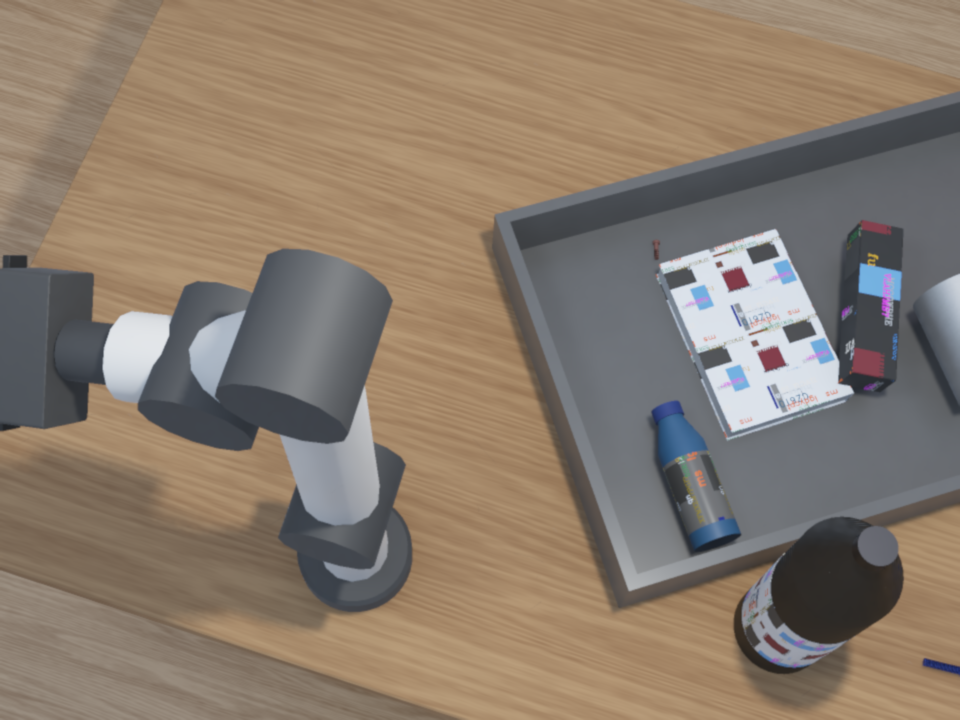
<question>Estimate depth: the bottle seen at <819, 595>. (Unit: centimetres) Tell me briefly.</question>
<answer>The camera is separated from the bottle seen at <819, 595> by 103 centimeters.</answer>
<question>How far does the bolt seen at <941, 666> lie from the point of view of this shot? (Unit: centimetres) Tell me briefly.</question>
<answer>From the lens, the bolt seen at <941, 666> is about 125 centimeters away.</answer>
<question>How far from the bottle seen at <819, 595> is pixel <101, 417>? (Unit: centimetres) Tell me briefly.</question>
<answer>The bottle seen at <819, 595> lies at a distance from pixel <101, 417> of about 72 centimeters.</answer>
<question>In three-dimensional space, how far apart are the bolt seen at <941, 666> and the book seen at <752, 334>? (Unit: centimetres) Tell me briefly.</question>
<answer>The bolt seen at <941, 666> and the book seen at <752, 334> are 36 centimeters apart.</answer>
